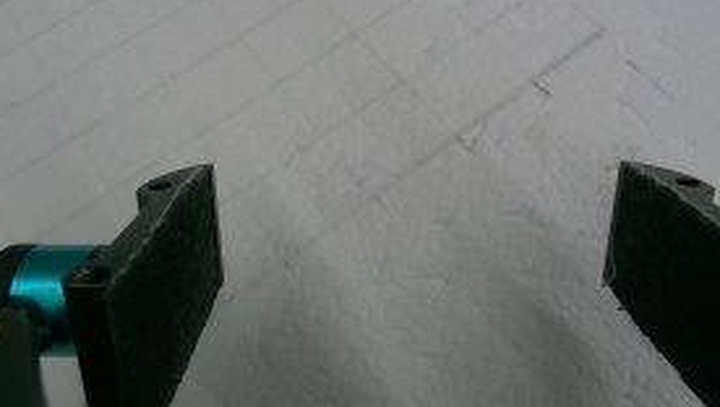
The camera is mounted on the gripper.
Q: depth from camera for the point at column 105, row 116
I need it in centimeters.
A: Looks like 14.1cm.
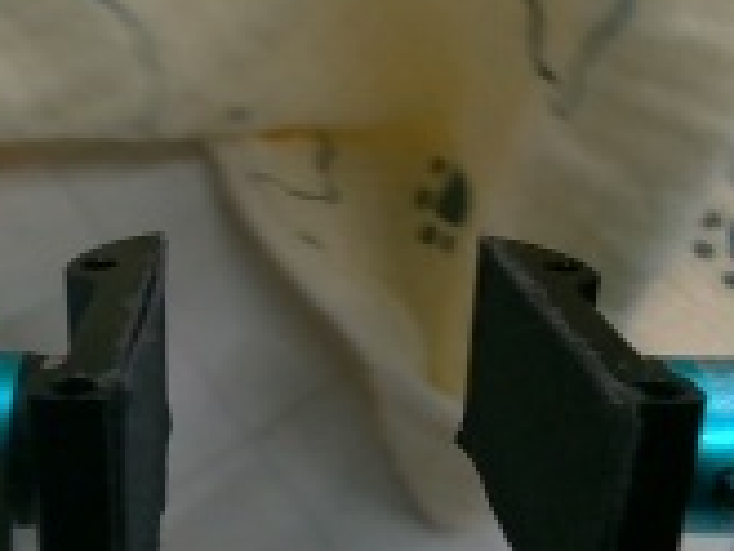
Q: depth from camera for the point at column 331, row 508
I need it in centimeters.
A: Looks like 12.7cm.
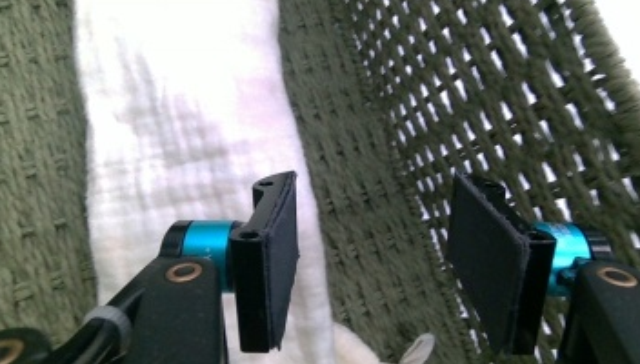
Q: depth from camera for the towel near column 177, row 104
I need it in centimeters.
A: Looks like 15.5cm.
